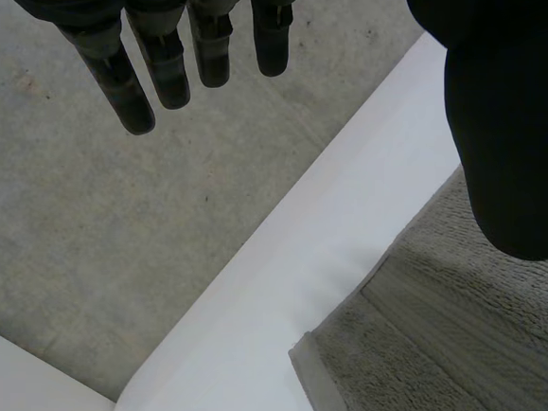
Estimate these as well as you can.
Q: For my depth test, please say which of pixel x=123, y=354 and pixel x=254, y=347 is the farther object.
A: pixel x=123, y=354
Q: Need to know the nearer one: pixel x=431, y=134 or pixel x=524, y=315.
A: pixel x=524, y=315
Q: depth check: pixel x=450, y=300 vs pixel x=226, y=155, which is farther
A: pixel x=226, y=155
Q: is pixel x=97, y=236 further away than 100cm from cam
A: no
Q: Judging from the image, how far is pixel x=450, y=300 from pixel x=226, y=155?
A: 48.1cm
